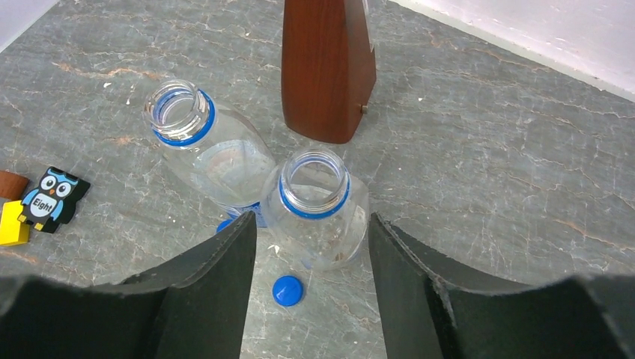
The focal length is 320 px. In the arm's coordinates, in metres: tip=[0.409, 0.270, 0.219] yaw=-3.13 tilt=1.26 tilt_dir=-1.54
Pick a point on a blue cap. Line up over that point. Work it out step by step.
Blue cap: at (287, 286)
Going straight down, the gripper lands at: (312, 216)
Error right in the picture ≈ -0.037 m
Error up in the picture ≈ -0.020 m
Picture right, in the arm's axes = (cos(yaw), sin(yaw)) = (cos(-3.13), sin(-3.13)) = (-1.000, -0.012)
Picture up, in the arm's axes = (-sin(yaw), cos(yaw)) = (0.012, -1.000)
Move = error right × picture right + error up × picture up = -0.037 × (-1.000, -0.012) + (-0.020) × (0.012, -1.000) = (0.037, 0.020) m
New position = tip + move = (0.409, 0.270) + (0.037, 0.020) = (0.446, 0.290) m
Distance to move = √(0.037² + 0.020²) = 0.042 m
Lined up already (within 0.02 m)? 0.042 ≥ 0.02, so no
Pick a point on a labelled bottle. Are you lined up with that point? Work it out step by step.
Labelled bottle: at (217, 153)
Going straight down, the gripper lands at: (312, 216)
Error right in the picture ≈ -0.050 m
Error up in the picture ≈ 0.037 m
Picture right, in the arm's axes = (cos(yaw), sin(yaw)) = (cos(-3.13), sin(-3.13)) = (-1.000, -0.012)
Picture up, in the arm's axes = (-sin(yaw), cos(yaw)) = (0.012, -1.000)
Move = error right × picture right + error up × picture up = -0.050 × (-1.000, -0.012) + 0.037 × (0.012, -1.000) = (0.050, -0.036) m
New position = tip + move = (0.409, 0.270) + (0.050, -0.036) = (0.459, 0.234) m
Distance to move = √(0.050² + (-0.036)²) = 0.062 m
Lined up (within 0.02 m)? 0.062 ≥ 0.02, so no
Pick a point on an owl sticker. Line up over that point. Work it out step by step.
Owl sticker: at (49, 201)
Going straight down, the gripper lands at: (312, 216)
Error right in the picture ≈ -0.315 m
Error up in the picture ≈ 0.074 m
Picture right, in the arm's axes = (cos(yaw), sin(yaw)) = (cos(-3.13), sin(-3.13)) = (-1.000, -0.012)
Picture up, in the arm's axes = (-sin(yaw), cos(yaw)) = (0.012, -1.000)
Move = error right × picture right + error up × picture up = -0.315 × (-1.000, -0.012) + 0.074 × (0.012, -1.000) = (0.316, -0.070) m
New position = tip + move = (0.409, 0.270) + (0.316, -0.070) = (0.725, 0.200) m
Distance to move = √(0.316² + (-0.070)²) = 0.324 m
Lined up already (within 0.02 m)? 0.324 ≥ 0.02, so no
